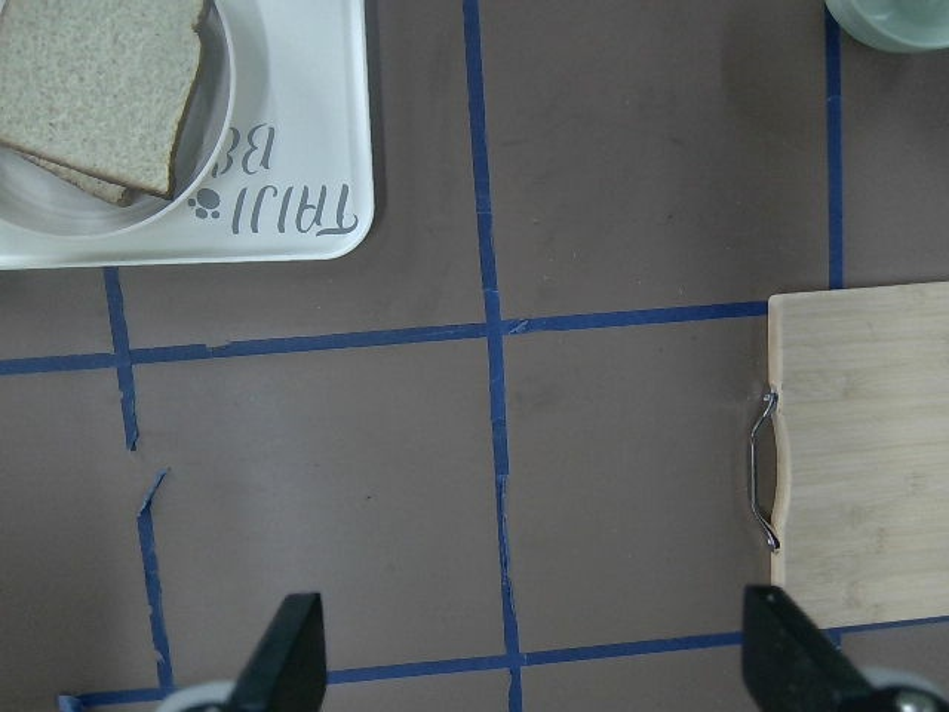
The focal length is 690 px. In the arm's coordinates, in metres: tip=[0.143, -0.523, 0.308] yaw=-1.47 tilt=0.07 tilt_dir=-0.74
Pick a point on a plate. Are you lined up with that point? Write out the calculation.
Plate: pixel (40, 203)
Going straight down, the gripper lands at: (472, 413)
Gap right in the image ~ -0.271 m
Gap up in the image ~ 0.143 m
Image right, in the arm's axes = (cos(yaw), sin(yaw)) = (cos(-1.47), sin(-1.47)) = (0.101, -0.995)
Image up, in the arm's axes = (-sin(yaw), cos(yaw)) = (0.995, 0.101)
Move = gap right * image right + gap up * image up = -0.271 * (0.101, -0.995) + 0.143 * (0.995, 0.101) = (0.115, 0.284) m
New position = tip + move = (0.143, -0.523) + (0.115, 0.284) = (0.258, -0.239) m
Distance to move = sqrt(0.115**2 + 0.284**2) = 0.306 m
Lined up (within 0.02 m)? 0.306 >= 0.02, so no
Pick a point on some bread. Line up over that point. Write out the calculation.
Bread: pixel (97, 73)
Going straight down, the gripper lands at: (472, 413)
Gap right in the image ~ -0.210 m
Gap up in the image ~ 0.207 m
Image right, in the arm's axes = (cos(yaw), sin(yaw)) = (cos(-1.47), sin(-1.47)) = (0.101, -0.995)
Image up, in the arm's axes = (-sin(yaw), cos(yaw)) = (0.995, 0.101)
Move = gap right * image right + gap up * image up = -0.210 * (0.101, -0.995) + 0.207 * (0.995, 0.101) = (0.185, 0.230) m
New position = tip + move = (0.143, -0.523) + (0.185, 0.230) = (0.328, -0.293) m
Distance to move = sqrt(0.185**2 + 0.230**2) = 0.295 m
Lined up before moving (within 0.02 m)? 0.295 >= 0.02, so no
